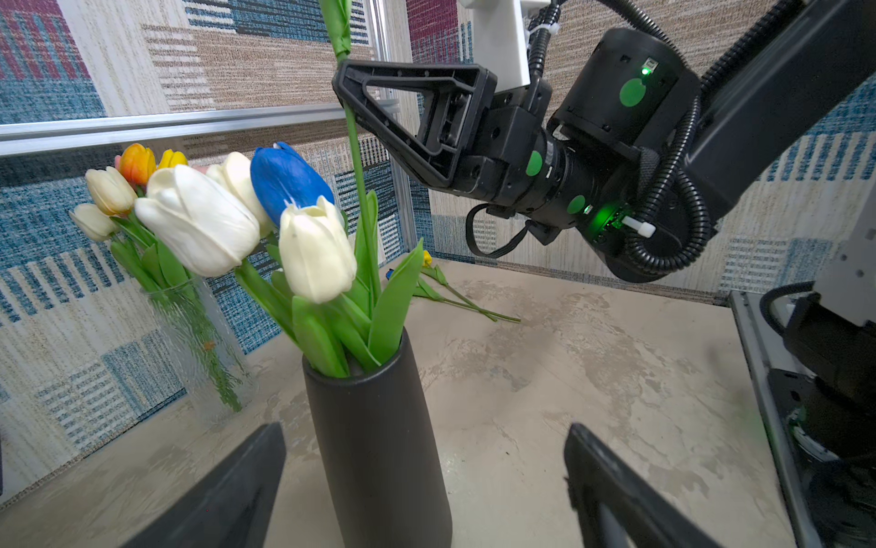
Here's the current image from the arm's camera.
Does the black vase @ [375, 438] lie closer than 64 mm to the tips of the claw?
nope
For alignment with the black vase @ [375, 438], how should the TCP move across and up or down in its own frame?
left: 27 mm, down: 88 mm
